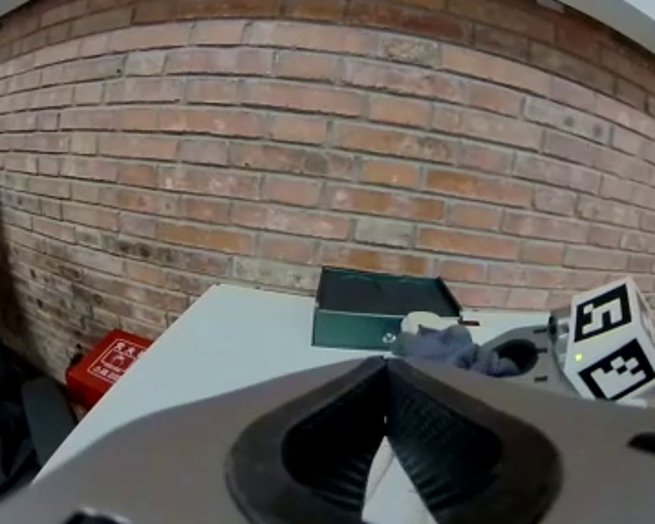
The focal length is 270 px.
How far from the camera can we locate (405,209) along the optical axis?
506mm

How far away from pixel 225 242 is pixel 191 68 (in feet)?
1.189

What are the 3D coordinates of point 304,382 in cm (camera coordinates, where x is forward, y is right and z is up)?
(9.7, -0.9, -4.2)

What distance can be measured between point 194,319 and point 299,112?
42.0 cm

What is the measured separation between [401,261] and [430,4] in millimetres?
510

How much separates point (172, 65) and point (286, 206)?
383mm

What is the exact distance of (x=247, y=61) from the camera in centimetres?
44.4

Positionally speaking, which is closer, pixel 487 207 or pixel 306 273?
pixel 487 207

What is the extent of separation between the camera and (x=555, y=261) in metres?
0.500

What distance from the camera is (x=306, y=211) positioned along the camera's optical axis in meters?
0.536

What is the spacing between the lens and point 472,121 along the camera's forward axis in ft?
1.391

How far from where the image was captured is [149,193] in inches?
22.51

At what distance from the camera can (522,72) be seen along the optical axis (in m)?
0.368

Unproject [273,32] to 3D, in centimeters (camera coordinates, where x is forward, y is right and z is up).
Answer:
(41.6, -12.0, 41.9)

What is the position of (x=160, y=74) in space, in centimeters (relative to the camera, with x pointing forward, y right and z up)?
(47.3, -36.8, 37.1)

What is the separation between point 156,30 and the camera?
17.23 inches

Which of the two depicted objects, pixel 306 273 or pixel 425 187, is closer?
pixel 425 187

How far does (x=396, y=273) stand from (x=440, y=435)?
0.496 m

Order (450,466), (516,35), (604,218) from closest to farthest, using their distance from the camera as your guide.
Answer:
(450,466)
(516,35)
(604,218)

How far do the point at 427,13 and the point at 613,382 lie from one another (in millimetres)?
598

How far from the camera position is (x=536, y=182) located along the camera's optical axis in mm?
444

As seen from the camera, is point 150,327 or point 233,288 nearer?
point 233,288

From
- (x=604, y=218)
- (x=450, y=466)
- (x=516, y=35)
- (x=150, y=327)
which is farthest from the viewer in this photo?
(x=150, y=327)
